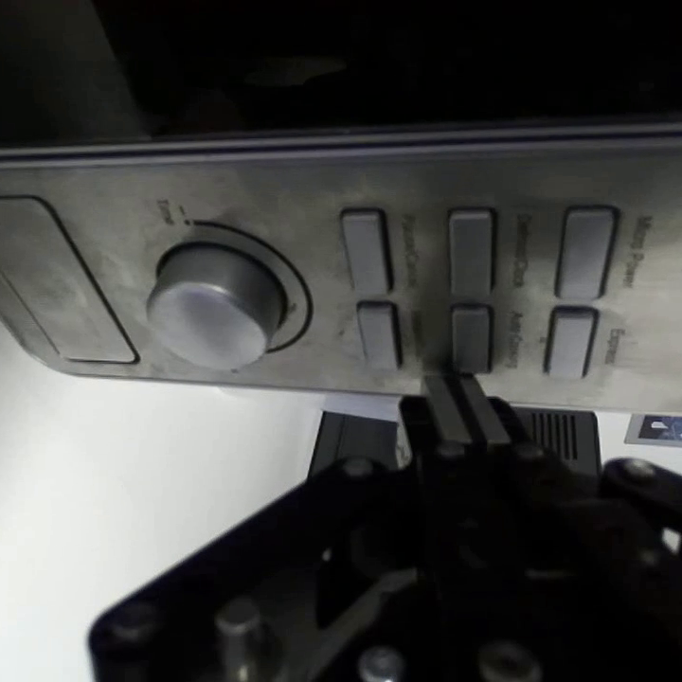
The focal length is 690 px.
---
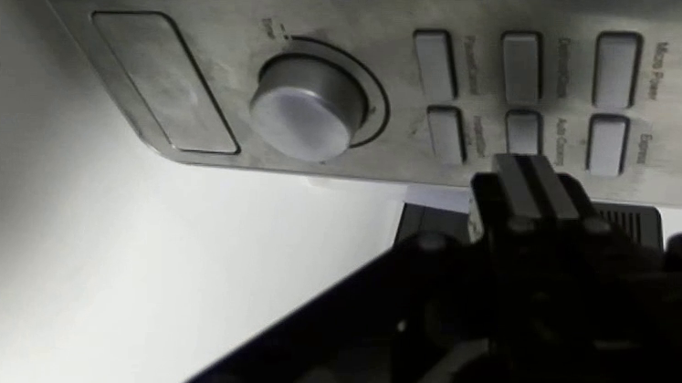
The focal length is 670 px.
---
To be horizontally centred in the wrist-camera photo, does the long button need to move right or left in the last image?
Left.

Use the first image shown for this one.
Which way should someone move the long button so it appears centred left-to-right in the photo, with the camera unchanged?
Left.

